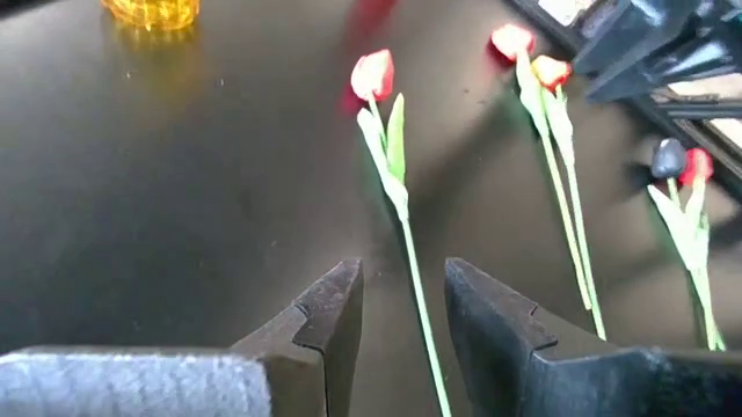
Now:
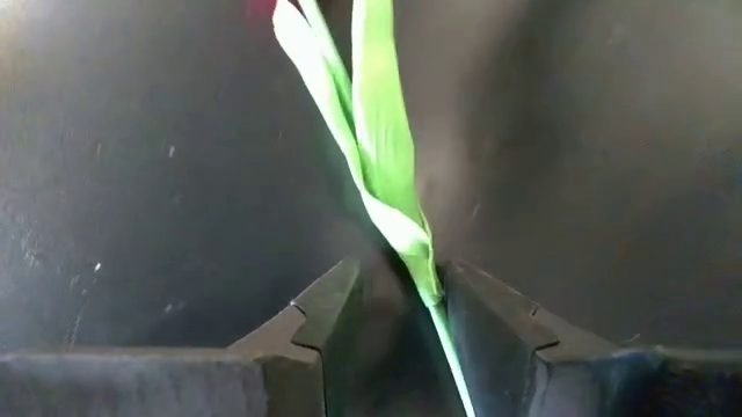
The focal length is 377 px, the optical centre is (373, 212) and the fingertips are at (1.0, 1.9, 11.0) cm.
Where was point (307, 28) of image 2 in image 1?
[372, 117]
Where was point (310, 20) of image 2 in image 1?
[374, 115]
